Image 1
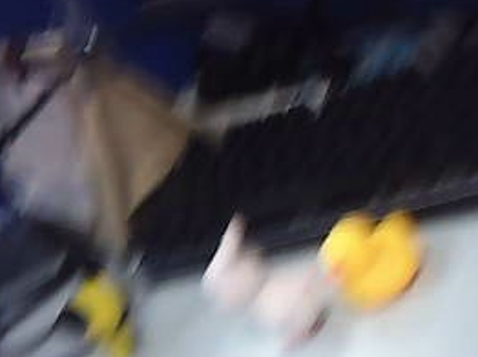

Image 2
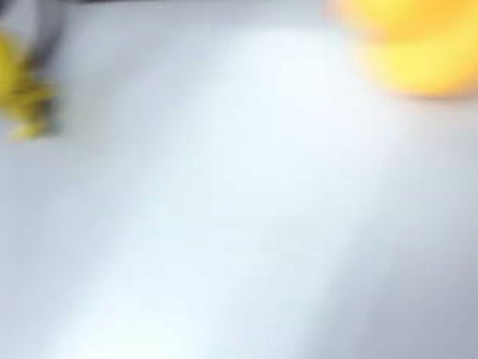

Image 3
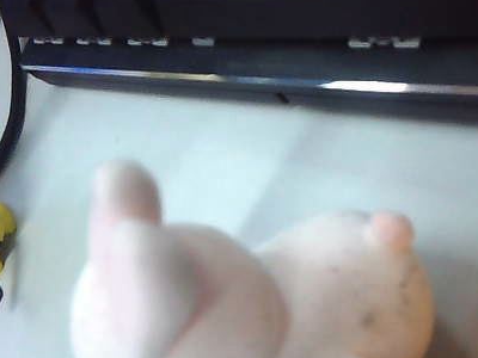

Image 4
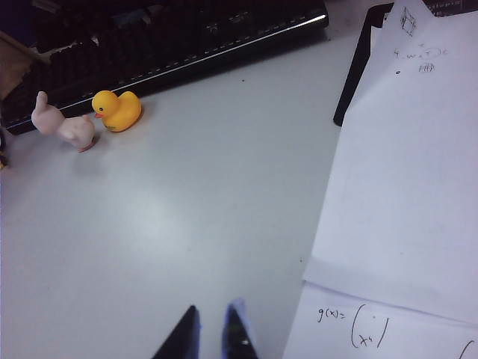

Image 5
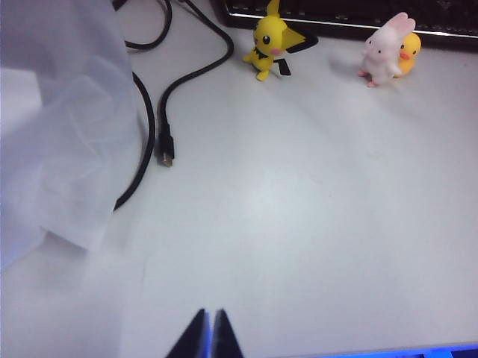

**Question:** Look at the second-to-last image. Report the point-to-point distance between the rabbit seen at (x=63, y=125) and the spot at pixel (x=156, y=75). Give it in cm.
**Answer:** 11.5 centimetres

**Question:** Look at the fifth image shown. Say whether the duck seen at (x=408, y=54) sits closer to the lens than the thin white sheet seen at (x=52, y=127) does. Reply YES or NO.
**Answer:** NO

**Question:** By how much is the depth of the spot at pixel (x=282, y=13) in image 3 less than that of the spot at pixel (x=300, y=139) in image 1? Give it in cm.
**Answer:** 41.9 centimetres

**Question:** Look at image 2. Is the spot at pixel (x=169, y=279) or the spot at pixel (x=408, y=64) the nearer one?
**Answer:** The spot at pixel (x=408, y=64)

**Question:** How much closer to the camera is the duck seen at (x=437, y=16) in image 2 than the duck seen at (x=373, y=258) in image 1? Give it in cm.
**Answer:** 20.8 centimetres

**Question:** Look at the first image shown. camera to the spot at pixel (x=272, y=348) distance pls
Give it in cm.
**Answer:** 42.8 centimetres

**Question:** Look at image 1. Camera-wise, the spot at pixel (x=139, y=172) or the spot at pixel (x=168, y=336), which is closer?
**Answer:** The spot at pixel (x=168, y=336)

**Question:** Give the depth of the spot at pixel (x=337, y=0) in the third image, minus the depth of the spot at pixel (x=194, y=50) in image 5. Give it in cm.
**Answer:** -19.6 centimetres

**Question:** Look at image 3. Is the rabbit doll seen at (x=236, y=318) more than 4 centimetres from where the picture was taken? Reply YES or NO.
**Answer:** YES

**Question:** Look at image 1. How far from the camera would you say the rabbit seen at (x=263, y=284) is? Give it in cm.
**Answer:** 42.1 centimetres

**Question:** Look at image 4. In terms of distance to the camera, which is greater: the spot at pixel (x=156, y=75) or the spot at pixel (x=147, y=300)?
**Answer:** The spot at pixel (x=156, y=75)

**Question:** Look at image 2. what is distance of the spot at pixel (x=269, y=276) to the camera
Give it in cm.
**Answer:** 21.6 centimetres

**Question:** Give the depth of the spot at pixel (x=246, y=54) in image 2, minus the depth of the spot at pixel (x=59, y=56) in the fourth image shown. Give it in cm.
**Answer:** -23.5 centimetres

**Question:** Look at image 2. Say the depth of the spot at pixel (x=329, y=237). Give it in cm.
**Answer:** 21.2 centimetres

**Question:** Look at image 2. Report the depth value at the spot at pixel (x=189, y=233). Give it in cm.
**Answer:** 23.9 centimetres

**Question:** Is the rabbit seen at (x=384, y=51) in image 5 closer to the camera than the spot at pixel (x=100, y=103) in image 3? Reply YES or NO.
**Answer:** NO

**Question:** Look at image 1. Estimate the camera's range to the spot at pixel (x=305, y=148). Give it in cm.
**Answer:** 52.2 centimetres

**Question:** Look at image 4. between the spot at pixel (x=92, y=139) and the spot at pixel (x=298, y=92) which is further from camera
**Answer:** The spot at pixel (x=92, y=139)

